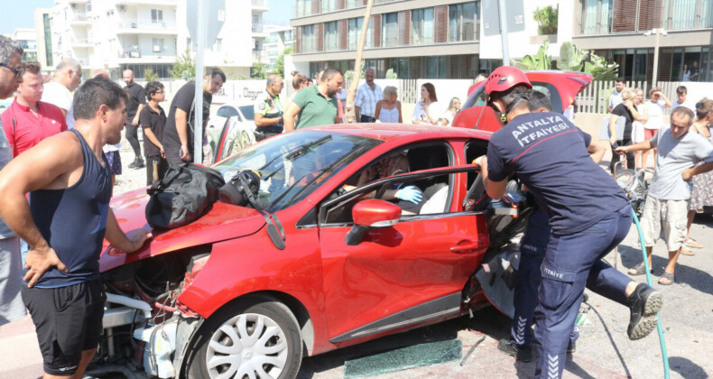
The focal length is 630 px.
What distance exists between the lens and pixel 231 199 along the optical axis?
3.95m

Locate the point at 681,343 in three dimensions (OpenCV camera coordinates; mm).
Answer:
(2461, 1164, 4754)

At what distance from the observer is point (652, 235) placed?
6.26 m

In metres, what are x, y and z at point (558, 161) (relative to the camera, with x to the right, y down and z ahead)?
(1.17, -0.16, 3.64)

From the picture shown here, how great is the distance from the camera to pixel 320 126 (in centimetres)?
504

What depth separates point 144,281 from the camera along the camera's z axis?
3811 mm

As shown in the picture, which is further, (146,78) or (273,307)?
(146,78)

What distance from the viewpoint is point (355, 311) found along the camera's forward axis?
155 inches

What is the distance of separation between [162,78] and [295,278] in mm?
77604

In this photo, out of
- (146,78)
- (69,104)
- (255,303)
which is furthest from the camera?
(146,78)

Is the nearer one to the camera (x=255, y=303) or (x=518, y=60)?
(x=255, y=303)

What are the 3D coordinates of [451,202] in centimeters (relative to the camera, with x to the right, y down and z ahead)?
(68, 9, 446)

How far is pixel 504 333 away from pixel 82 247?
330cm

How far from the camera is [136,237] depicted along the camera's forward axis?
3.54 meters

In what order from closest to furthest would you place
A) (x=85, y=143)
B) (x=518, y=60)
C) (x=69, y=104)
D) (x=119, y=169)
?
1. (x=85, y=143)
2. (x=69, y=104)
3. (x=119, y=169)
4. (x=518, y=60)

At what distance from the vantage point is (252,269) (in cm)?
352

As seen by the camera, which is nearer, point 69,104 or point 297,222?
point 297,222

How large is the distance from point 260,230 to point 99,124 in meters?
1.08

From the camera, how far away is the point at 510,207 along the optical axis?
14.6 ft

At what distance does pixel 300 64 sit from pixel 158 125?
45.0 meters

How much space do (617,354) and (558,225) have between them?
152 centimetres

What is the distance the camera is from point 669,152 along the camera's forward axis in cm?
605

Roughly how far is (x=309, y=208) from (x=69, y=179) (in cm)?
142
